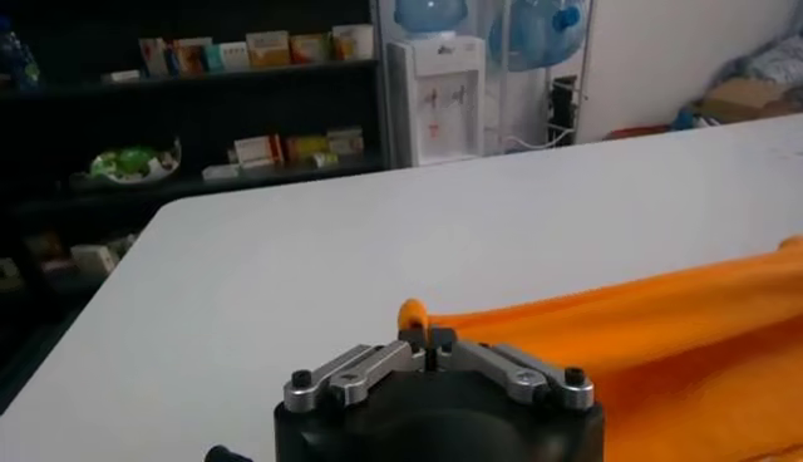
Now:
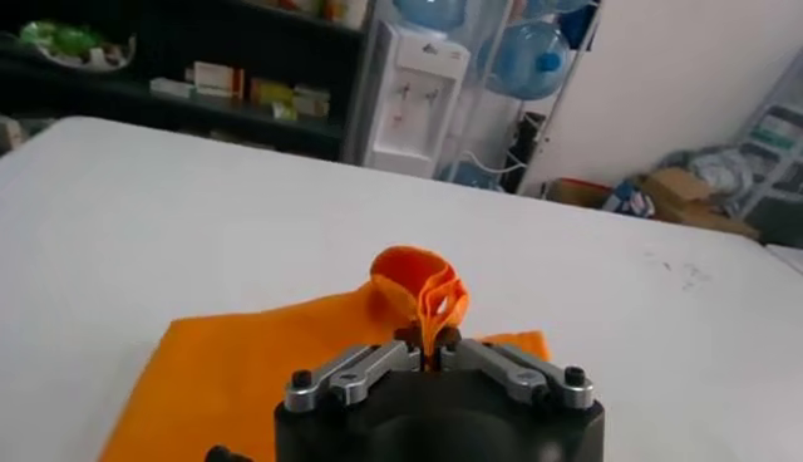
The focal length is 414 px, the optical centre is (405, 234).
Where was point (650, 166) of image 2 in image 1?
[703, 88]
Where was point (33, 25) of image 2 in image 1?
[98, 158]
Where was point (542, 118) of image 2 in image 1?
[574, 78]
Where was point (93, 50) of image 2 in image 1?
[150, 162]
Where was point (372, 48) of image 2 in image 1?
[387, 70]
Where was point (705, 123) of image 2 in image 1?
[750, 22]
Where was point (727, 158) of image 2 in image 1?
[788, 48]
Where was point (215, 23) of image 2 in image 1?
[240, 101]
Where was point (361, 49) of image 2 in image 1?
[378, 75]
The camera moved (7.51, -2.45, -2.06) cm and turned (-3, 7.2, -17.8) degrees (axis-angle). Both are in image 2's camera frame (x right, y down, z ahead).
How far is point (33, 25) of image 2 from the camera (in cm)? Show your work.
Match in image 1: (98, 158)
Lens distortion: small
With the camera's turn undone = (98, 158) rotated by (3, -7.2, 17.8) degrees = (51, 15)
Parallax in x = 51 − 33 = 18 px
Pixels from centre = 51 − 405 = -354 px
Depth = (focal length × move right − pixels from centre × move ahead) / parallax = (414 × 7.51 − (-354) × (-2.06)) / 18 = (3109.14 − 729.24) / 18 = 2379.9 / 18 = 132.2 cm
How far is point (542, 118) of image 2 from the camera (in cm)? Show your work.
Match in image 1: (574, 78)
Lens distortion: small
With the camera's turn undone = (574, 78) rotated by (3, -7.2, 17.8) degrees = (560, 111)
Parallax in x = 560 − 542 = 18 px
Pixels from centre = 560 − 405 = 155 px
Depth = (focal length × move right − pixels from centre × move ahead) / parallax = (414 × 7.51 − 155 × (-2.06)) / 18 = (3109.14 − (-319.3)) / 18 = 3428.44 / 18 = 190.5 cm
